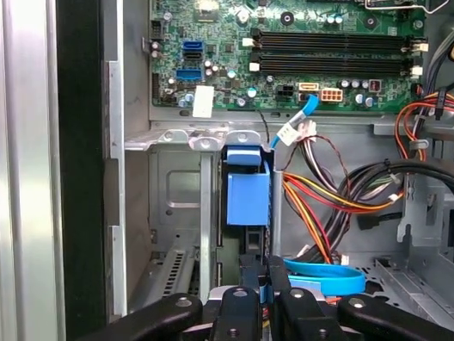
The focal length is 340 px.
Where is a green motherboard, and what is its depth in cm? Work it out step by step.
Pixel: (258, 17)
Edges: (150, 16), (423, 20)
Span in pixels = √((423 - 150)² + (20 - 16)²) = 273 px
True span ≈ 24.3 cm
Distance = focal length × true span / span in pixels = 340 × 24.3 / 273 = 30.3 cm
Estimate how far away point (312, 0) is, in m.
0.298
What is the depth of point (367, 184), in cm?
28.2
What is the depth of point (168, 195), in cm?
32.4
